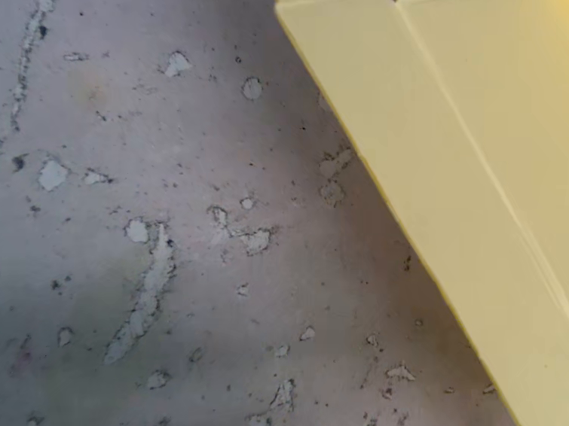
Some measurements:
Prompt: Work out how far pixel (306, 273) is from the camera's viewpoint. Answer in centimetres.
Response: About 16.9 centimetres.

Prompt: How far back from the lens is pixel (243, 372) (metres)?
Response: About 0.158 metres.

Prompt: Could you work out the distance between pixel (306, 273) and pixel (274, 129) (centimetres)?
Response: About 4.7 centimetres.

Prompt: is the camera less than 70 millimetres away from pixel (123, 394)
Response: No.

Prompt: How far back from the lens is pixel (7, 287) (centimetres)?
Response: About 15.3 centimetres.

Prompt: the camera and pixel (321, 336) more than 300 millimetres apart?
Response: No.

